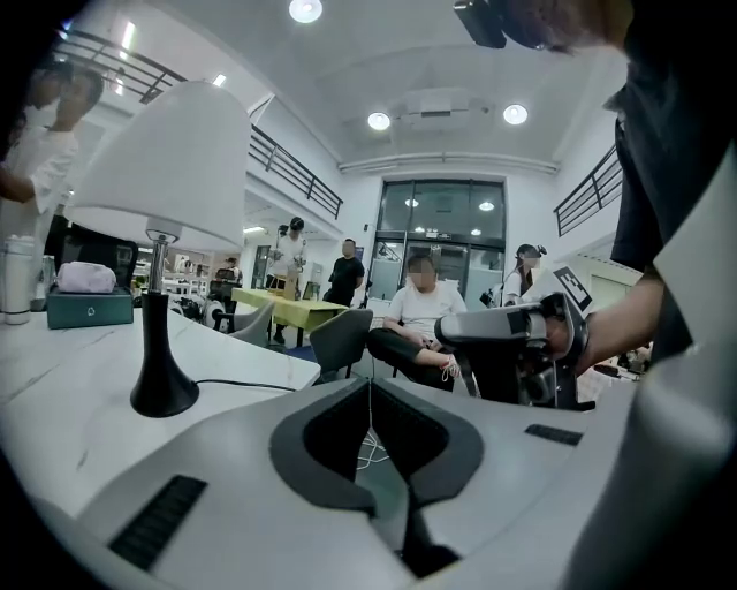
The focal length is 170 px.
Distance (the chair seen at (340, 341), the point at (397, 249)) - 4.02 meters
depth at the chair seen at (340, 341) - 0.93 meters
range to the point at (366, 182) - 4.68 meters
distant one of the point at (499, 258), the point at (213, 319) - The point at (499, 258)
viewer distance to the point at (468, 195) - 3.85 meters
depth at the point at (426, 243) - 4.24 meters
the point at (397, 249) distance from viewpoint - 4.55 meters
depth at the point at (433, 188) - 4.24 meters
